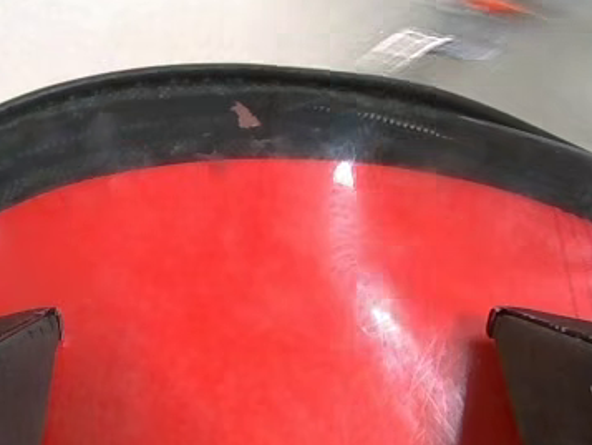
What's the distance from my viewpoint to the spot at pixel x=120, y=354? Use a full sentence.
Relative to the camera, the spot at pixel x=120, y=354 sits at a depth of 10.5 cm.
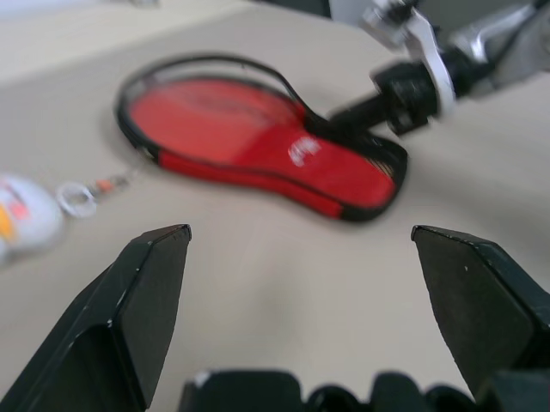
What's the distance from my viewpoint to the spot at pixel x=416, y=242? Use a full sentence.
Relative to the camera, the spot at pixel x=416, y=242 sits at a depth of 10.5 cm.
